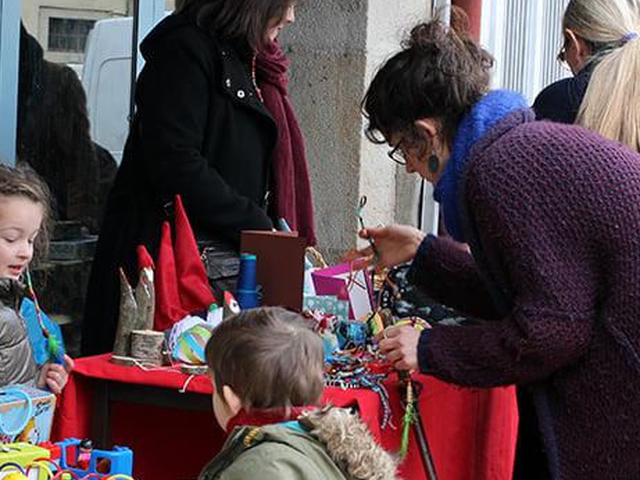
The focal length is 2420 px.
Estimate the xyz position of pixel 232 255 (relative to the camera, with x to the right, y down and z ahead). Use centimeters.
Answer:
(-25, 5, 683)

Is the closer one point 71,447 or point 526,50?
point 71,447

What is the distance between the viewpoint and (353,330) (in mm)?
6352

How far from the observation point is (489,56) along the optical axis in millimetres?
5457

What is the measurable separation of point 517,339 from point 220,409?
0.58 metres

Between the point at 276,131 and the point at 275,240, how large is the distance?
1.13 meters

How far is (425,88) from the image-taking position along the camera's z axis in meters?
5.07

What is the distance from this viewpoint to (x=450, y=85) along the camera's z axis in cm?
505

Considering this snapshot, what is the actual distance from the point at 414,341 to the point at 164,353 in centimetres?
103

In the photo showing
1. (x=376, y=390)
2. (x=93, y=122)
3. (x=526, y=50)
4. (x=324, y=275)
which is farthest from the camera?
(x=526, y=50)

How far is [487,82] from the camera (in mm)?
5186

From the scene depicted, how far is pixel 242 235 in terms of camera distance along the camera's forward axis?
645 centimetres

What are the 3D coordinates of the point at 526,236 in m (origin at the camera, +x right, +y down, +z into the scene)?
(0.38, -0.01, 4.45)

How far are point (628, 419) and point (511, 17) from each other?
9.19 meters

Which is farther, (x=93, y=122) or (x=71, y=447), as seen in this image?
(x=93, y=122)

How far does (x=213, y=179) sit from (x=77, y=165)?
2.19 meters

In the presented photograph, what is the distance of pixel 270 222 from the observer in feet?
23.1

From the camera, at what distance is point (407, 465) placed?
6.01 m

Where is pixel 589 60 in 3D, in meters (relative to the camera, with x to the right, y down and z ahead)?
(0.68, -0.45, 6.09)

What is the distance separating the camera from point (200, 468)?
257 inches

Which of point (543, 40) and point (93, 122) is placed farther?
point (543, 40)

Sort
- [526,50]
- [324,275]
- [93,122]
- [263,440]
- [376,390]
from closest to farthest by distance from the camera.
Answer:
[263,440] < [376,390] < [324,275] < [93,122] < [526,50]

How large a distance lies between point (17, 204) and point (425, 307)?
133cm
